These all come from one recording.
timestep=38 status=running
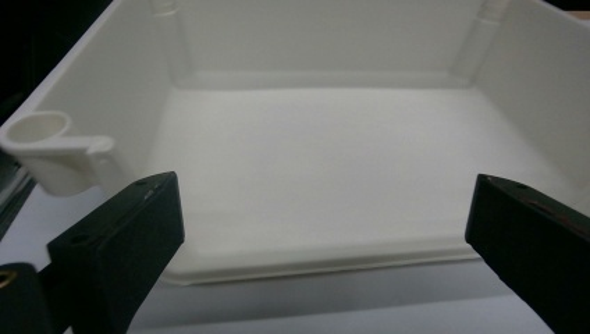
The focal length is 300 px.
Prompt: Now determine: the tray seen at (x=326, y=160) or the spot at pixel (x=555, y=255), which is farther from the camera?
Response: the tray seen at (x=326, y=160)

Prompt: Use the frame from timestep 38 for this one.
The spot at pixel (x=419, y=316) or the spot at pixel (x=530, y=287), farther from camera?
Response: the spot at pixel (x=419, y=316)

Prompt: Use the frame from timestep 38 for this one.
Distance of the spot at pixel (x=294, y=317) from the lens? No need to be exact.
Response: about 0.14 m

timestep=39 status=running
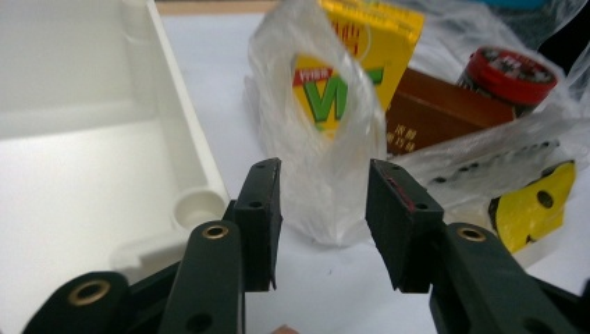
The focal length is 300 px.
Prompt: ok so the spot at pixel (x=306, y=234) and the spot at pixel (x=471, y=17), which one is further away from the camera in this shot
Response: the spot at pixel (x=471, y=17)

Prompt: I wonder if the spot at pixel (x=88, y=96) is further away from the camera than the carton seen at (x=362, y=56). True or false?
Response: true

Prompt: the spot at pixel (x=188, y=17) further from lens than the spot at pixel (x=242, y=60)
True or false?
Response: true

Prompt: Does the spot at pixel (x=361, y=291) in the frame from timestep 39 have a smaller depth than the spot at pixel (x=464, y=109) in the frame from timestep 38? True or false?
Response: true

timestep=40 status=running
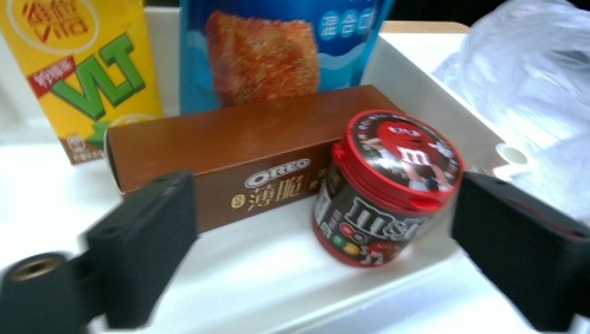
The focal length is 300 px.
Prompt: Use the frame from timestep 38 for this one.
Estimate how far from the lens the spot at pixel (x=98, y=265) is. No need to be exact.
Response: about 0.06 m

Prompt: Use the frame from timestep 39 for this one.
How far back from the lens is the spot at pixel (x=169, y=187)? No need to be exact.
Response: about 0.19 m

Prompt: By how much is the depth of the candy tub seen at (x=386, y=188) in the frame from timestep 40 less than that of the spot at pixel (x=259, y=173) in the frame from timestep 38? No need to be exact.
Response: 0.05 m

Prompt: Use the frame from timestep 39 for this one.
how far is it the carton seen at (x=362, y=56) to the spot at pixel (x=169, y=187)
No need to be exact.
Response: about 0.14 m

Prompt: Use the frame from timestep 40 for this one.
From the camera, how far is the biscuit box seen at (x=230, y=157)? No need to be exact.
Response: about 0.16 m

